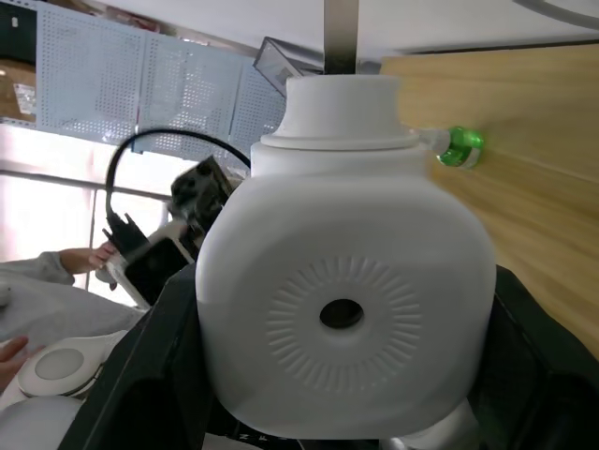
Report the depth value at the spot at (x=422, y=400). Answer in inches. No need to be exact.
3 in
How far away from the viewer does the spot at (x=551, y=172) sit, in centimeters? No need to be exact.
34 cm
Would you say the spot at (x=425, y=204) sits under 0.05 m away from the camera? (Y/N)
N
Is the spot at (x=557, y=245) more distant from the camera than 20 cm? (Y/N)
Y
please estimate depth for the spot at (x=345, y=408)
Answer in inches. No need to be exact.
3 in
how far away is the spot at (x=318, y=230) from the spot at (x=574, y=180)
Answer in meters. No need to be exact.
0.36 m
